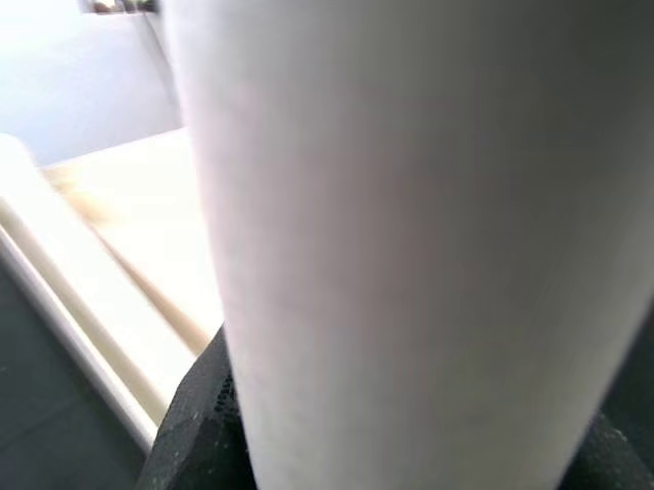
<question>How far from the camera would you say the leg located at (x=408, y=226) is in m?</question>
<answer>~0.04 metres</answer>
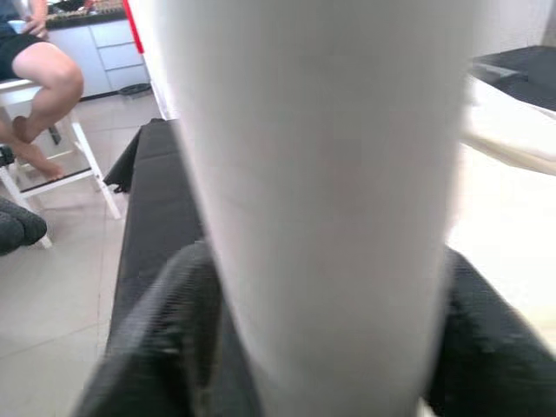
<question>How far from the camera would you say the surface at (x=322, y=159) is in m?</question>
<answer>~0.05 metres</answer>
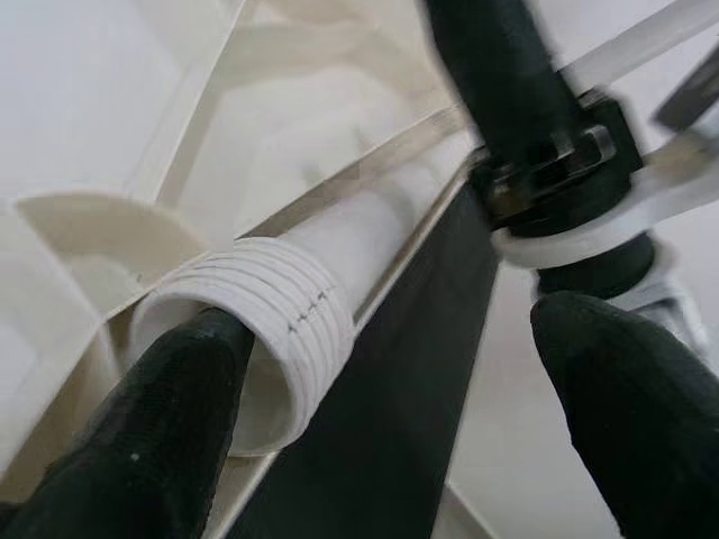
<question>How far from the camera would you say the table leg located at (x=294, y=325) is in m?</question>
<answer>~0.10 metres</answer>
